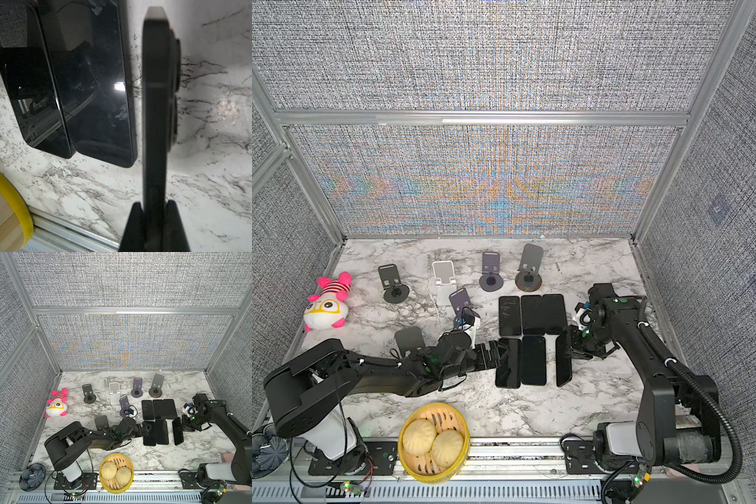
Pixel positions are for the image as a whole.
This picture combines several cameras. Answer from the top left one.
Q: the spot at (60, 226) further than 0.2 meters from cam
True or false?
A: True
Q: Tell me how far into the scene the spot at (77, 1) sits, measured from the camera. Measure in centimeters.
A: Close to 14.4 centimeters.
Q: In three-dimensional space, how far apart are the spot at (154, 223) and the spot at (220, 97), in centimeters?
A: About 9.3 centimeters, straight-line.
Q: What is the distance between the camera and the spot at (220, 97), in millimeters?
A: I'd say 139 millimeters.
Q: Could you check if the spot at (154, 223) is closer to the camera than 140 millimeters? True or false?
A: True
